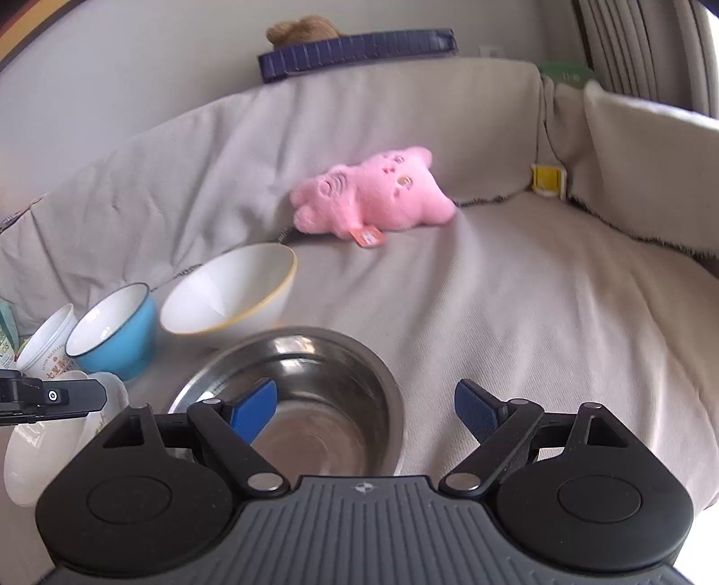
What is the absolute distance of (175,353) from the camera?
0.34 m

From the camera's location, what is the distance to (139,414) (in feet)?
0.24

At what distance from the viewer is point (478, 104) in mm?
525

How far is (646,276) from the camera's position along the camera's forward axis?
0.975 feet

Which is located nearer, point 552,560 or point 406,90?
point 552,560

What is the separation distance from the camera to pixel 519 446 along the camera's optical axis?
0.220 ft

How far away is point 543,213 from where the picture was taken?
47.3cm

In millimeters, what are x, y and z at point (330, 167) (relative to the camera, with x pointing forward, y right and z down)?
(535, -58, -230)

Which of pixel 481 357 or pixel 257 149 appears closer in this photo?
pixel 481 357

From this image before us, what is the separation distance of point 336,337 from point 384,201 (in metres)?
0.29

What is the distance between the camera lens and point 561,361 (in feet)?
0.79

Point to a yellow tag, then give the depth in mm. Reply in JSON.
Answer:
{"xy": [546, 180], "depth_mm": 541}

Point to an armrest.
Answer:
(652,171)

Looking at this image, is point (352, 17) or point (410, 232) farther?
point (352, 17)

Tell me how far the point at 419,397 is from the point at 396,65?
21.41 inches

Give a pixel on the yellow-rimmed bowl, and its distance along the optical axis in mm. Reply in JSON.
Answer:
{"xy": [229, 293], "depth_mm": 367}

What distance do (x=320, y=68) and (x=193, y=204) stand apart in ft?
1.02

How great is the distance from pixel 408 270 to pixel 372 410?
21.0 cm

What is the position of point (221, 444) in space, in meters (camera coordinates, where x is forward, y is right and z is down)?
(0.068, -0.033, 0.032)

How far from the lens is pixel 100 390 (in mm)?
147
